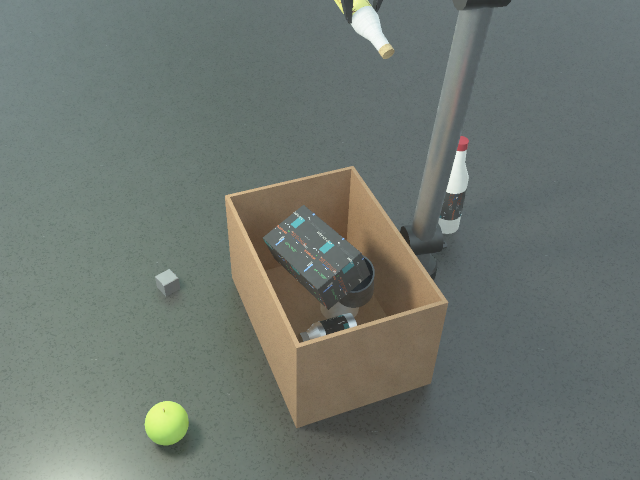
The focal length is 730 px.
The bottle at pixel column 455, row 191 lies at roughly 1.52 m from the camera.
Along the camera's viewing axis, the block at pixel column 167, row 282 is 1.44 m out.
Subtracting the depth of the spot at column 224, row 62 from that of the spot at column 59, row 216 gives -0.50 m.
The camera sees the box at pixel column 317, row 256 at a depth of 1.23 m.
